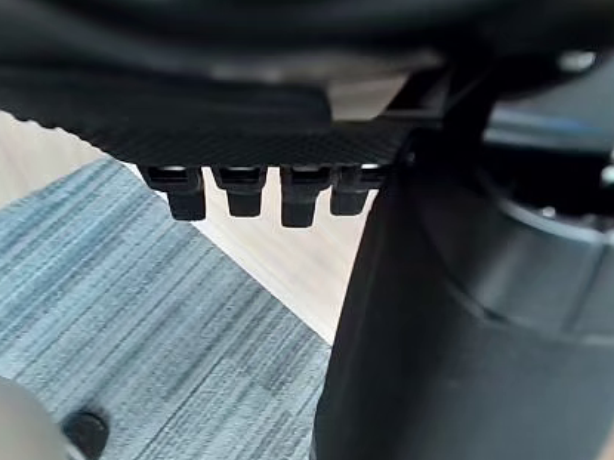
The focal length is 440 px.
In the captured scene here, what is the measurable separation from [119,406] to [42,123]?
570mm

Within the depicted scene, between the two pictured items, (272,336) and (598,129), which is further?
(272,336)

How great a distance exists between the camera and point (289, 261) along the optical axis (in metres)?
0.628

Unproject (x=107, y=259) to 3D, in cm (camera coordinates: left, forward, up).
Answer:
(27.9, 59.6, -4.1)

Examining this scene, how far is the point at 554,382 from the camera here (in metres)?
0.046

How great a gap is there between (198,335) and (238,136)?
581 mm

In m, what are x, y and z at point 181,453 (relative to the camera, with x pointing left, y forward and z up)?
(0.166, 0.539, -0.295)

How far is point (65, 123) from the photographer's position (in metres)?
0.060

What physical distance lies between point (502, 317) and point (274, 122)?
0.034 meters

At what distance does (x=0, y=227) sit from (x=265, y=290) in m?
0.372

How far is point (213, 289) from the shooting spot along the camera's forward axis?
63.5cm

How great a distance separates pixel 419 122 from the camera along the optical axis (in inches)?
2.25

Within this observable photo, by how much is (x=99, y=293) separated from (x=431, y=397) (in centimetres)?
60.9

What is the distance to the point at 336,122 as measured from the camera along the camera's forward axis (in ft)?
0.190

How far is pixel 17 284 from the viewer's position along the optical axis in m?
0.543

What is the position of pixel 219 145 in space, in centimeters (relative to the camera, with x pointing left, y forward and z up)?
(1.4, 6.9, 1.3)

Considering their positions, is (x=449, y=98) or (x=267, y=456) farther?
(x=267, y=456)

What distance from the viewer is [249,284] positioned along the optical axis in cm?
65.7

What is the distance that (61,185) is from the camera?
0.610 metres

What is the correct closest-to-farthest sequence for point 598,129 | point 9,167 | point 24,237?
point 598,129, point 9,167, point 24,237

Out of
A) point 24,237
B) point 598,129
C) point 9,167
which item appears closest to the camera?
point 598,129

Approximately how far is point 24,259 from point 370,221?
628 millimetres

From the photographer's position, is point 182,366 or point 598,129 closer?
point 598,129
